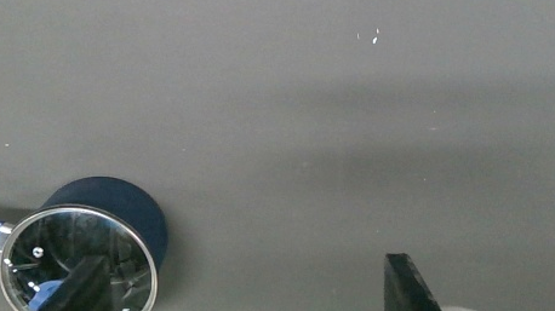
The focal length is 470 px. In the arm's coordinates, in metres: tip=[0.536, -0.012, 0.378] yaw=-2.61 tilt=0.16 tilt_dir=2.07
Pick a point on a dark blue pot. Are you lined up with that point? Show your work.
Dark blue pot: at (124, 202)
Going straight down, the gripper lands at: (271, 80)
Offset right in the image ≈ -0.172 m
Offset up in the image ≈ -0.134 m
Image right, in the arm's axes = (cos(yaw), sin(yaw)) = (cos(-2.61), sin(-2.61)) = (-0.862, -0.507)
Image up, in the arm's axes = (-sin(yaw), cos(yaw)) = (0.507, -0.862)
Move = offset right * image right + offset up * image up = -0.172 * (-0.862, -0.507) + (-0.134) * (0.507, -0.862) = (0.080, 0.203) m
Target = tip + move = (0.536, -0.012) + (0.080, 0.203) = (0.616, 0.191) m
Length of the move = sqrt(0.080^2 + 0.203^2) = 0.218 m
Lined up (within 0.02 m)? 0.218 >= 0.02, so no
